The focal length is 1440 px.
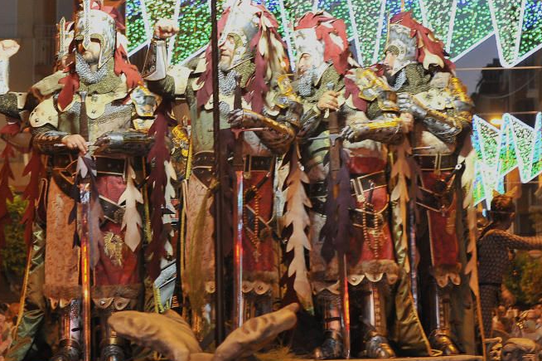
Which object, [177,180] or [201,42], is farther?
[201,42]

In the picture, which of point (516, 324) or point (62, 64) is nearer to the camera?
point (62, 64)

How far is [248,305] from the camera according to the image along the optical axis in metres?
8.99

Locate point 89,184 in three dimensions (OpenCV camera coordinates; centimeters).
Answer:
(-115, 3, 915)

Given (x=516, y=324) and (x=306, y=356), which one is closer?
(x=306, y=356)

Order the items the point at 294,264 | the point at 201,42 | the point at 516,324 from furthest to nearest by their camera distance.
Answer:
the point at 516,324 → the point at 201,42 → the point at 294,264

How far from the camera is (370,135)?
916cm

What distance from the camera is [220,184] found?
8239 mm

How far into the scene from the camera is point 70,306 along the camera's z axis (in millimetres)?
9197

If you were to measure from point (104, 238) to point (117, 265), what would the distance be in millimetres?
190

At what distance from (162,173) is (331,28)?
1603 mm

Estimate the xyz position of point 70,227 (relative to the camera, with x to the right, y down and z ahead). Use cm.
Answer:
(-129, 30, 927)

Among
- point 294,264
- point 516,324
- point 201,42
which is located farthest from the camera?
point 516,324

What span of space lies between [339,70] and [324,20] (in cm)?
43

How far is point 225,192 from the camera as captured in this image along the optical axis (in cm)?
864

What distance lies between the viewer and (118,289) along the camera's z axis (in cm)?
919

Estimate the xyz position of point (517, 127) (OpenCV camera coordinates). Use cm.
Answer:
(433, -93, 2548)

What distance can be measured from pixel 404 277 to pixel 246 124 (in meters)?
1.55

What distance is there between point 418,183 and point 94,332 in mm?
2382

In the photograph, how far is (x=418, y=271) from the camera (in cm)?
985

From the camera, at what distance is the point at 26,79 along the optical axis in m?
30.3

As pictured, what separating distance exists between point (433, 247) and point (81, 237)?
2372 mm

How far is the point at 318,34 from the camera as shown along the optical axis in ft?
31.7
